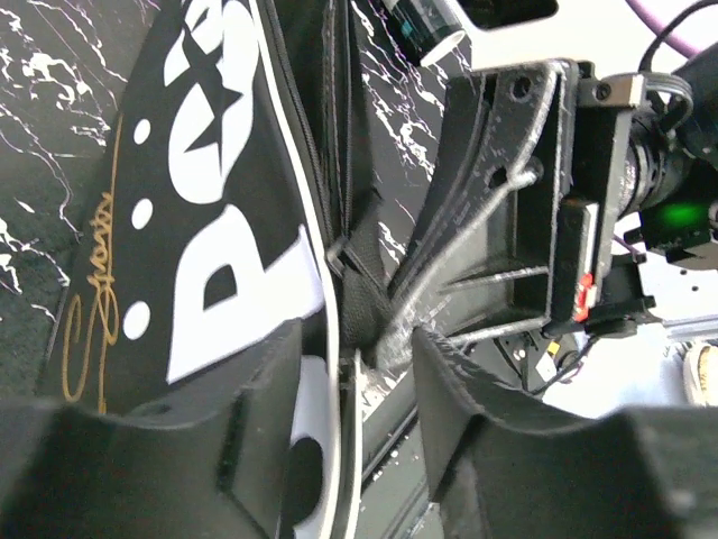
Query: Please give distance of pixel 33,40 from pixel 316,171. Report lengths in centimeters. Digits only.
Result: 32.2
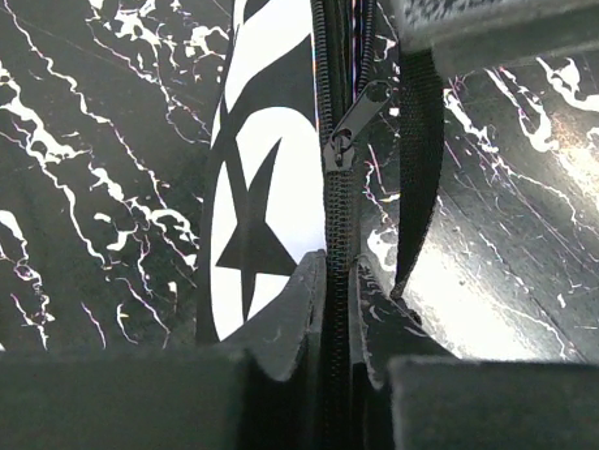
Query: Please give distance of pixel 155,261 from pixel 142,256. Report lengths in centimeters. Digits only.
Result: 1.0
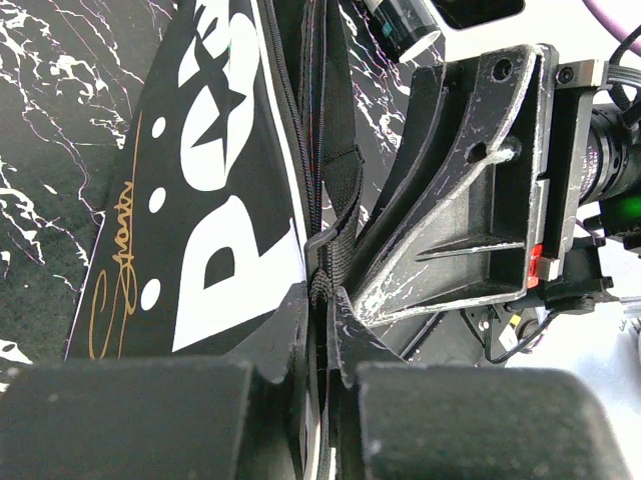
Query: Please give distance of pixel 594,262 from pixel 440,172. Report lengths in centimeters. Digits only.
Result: 39.0
